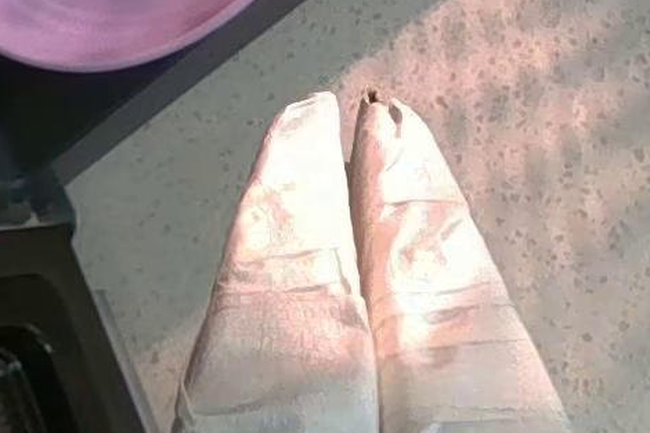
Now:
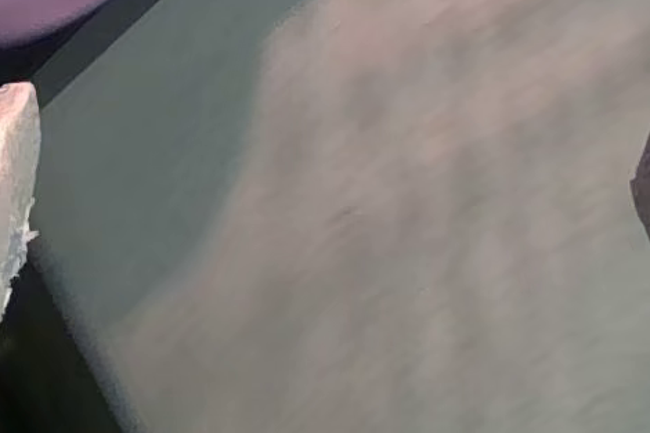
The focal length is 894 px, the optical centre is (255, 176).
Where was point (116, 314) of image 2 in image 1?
[142, 338]
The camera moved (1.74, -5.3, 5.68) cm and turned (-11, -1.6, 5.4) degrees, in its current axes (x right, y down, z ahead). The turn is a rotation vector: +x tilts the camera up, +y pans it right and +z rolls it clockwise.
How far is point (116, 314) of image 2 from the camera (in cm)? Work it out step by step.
In image 1: (142, 338)
Lens distortion: small
Corrected for the turn = (142, 338) rotated by (11, 1.6, -5.4) degrees = (176, 173)
Parallax in y = 173 - 314 = -141 px
Pixels from centre = 173 - 176 = -3 px
Depth = (focal length * move down - pixels from centre * move ahead) / parallax = (894 * (-5.3) - (-3) * 5.68) / (-141) = (-4738.2 - (-17.04)) / (-141) = -4721.16 / (-141) = 33.5 cm
